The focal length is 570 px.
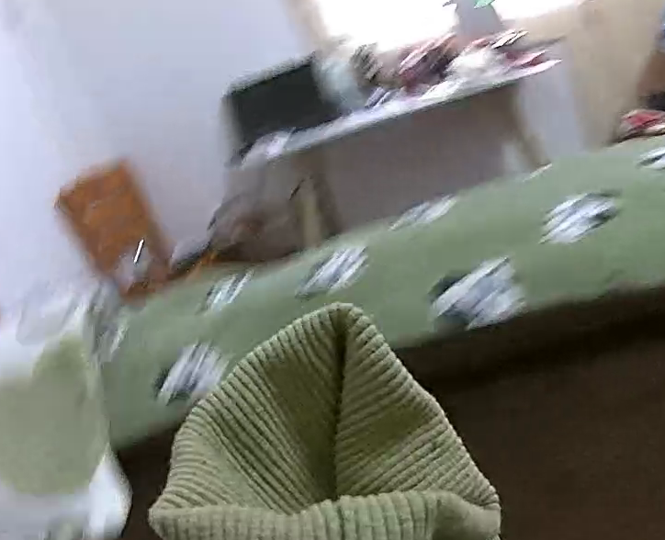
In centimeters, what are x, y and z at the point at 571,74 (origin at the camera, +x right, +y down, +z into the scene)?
(86.5, -76.8, 189.5)

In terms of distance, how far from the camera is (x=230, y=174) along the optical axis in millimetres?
2159

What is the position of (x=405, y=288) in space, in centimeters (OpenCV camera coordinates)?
(8.8, 2.2, 68.2)

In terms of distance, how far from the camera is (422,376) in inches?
26.07

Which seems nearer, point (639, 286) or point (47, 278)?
point (639, 286)

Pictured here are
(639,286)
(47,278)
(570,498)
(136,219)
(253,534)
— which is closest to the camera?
(253,534)

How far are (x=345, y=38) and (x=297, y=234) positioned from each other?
0.75 m

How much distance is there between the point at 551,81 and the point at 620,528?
6.127ft

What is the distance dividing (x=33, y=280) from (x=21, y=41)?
1.11 meters

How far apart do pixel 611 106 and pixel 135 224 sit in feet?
6.39

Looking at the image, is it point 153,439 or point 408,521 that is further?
point 153,439

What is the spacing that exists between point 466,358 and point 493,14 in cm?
155.9

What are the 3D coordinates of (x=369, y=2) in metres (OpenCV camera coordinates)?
(0.128, -0.978, 1.880)

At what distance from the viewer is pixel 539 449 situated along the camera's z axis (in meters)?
0.52

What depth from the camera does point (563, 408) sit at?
557mm

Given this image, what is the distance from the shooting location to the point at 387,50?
189.1 centimetres

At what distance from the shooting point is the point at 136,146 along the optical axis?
86.14 inches

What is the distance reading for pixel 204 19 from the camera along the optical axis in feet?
6.49

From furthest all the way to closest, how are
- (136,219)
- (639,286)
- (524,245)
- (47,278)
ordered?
(136,219) → (47,278) → (524,245) → (639,286)

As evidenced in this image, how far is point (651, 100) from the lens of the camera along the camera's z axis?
5.578 ft

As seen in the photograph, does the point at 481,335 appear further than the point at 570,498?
Yes

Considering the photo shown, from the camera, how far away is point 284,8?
1.94 meters

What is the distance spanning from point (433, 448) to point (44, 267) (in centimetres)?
204.1
